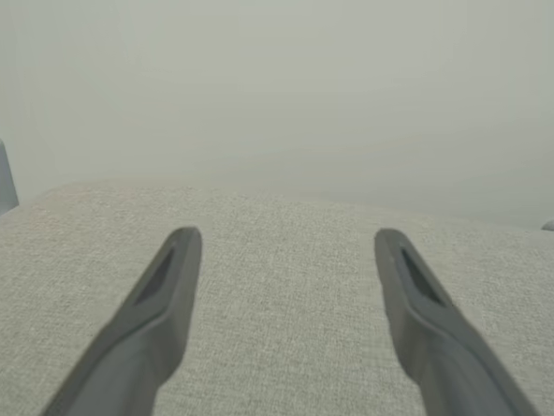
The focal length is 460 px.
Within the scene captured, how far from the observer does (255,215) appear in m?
0.399

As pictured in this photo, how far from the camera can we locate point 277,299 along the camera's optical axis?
11.50 inches

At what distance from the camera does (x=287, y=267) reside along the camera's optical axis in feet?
1.067

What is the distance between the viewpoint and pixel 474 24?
0.588 m

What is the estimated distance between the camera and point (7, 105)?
2.735 feet

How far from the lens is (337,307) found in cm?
28.4

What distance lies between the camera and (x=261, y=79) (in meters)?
0.695

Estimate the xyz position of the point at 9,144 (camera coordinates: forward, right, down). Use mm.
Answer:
(875, -495, -117)

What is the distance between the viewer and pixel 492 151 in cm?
65.9

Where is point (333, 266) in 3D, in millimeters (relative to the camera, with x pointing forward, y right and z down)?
(327, 41, 42)

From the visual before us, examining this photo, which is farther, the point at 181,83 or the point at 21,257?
the point at 181,83

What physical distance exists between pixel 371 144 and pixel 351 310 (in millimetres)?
459

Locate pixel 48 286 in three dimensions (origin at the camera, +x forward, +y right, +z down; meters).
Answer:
(0.304, -0.147, 0.051)

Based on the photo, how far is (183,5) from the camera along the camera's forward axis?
672 mm

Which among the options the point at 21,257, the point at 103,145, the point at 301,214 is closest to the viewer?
the point at 21,257

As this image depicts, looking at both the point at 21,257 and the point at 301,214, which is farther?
the point at 301,214

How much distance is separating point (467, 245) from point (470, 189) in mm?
362

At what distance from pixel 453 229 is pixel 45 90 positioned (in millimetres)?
712

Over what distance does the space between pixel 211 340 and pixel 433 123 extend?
520 millimetres

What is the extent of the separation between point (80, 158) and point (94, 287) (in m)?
0.613

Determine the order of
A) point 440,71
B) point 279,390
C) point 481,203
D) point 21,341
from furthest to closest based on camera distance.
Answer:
point 481,203
point 440,71
point 21,341
point 279,390

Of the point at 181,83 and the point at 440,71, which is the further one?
the point at 181,83

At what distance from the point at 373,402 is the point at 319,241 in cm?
15.6
